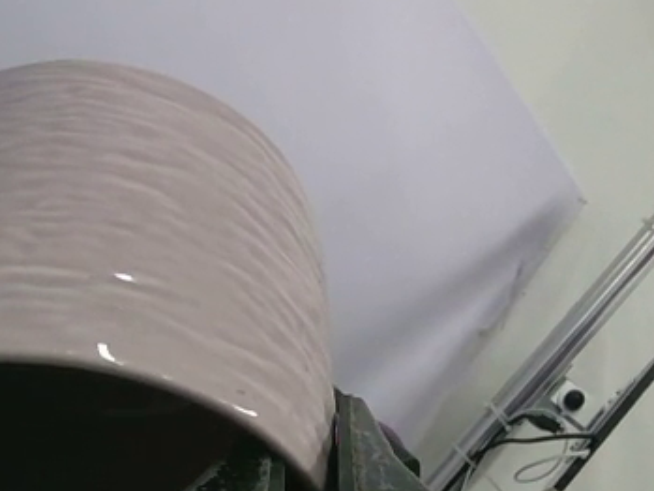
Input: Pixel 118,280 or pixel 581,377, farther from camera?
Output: pixel 581,377
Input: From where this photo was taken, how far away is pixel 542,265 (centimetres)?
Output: 96.2
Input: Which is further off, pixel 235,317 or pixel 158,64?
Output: pixel 158,64
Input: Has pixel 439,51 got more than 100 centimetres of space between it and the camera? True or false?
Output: false
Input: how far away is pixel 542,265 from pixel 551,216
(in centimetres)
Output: 6.4
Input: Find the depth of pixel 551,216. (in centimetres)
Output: 94.9
